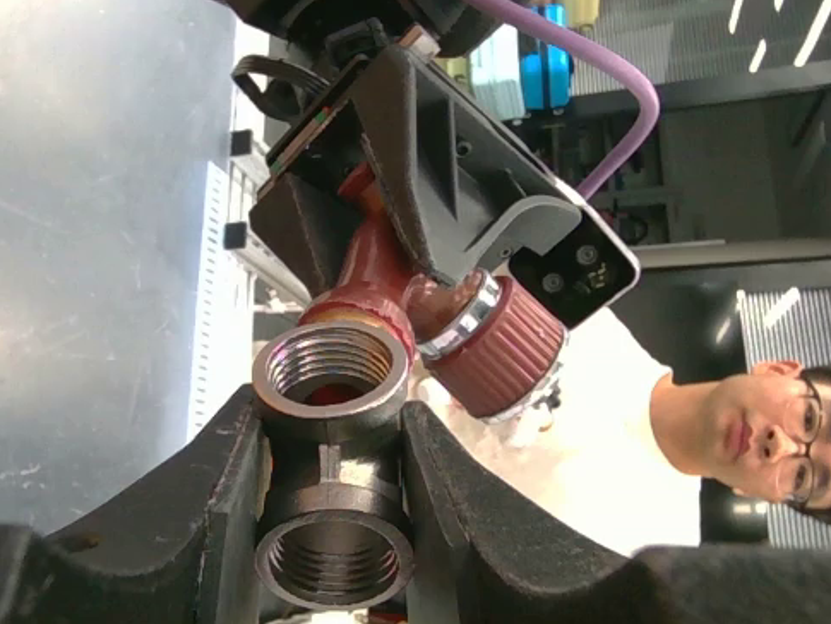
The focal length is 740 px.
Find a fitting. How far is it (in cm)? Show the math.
Location: (333, 547)
Edge pixels: (329, 323), (334, 607)
Apparent size = √((334 − 329)² + (607 − 323)²) = 284 px
Real size ≈ 4.8 cm
Distance from the camera = focal length × real size ÷ apparent size = 740 × 4.8 ÷ 284 = 12.5 cm
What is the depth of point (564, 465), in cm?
96.3
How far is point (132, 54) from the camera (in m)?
0.643
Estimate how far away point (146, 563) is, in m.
0.061
